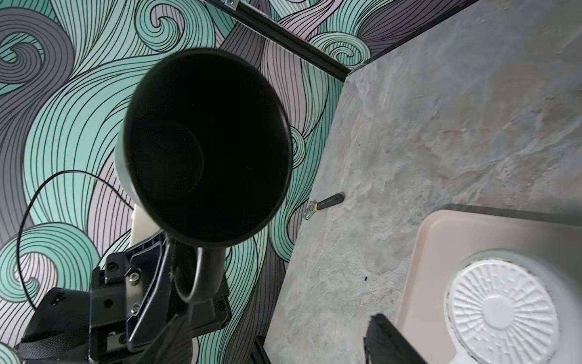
Prompt: I'd like the distance from the camera to the spot at pixel [575, 52]. Roughly is fine. Say it as you would aloud.
Response: Thirty centimetres.

Prompt: Tell me if the spot at pixel [567, 317] is nearer to the camera than 10 centimetres.
Response: No.

Prompt: I want the one farther from the camera, the spot at pixel [428, 64] or the spot at pixel [350, 135].
Response: The spot at pixel [350, 135].

Prompt: How far off is the spot at pixel [103, 10] from whoever took this picture? Roughly is fine. Say it as you would aloud.
Response: Fifty-eight centimetres.

Prompt: What's the z-distance of the spot at pixel [536, 80] from the camera? Roughly is fine. Say it as you would aloud.
Response: Thirty-three centimetres.

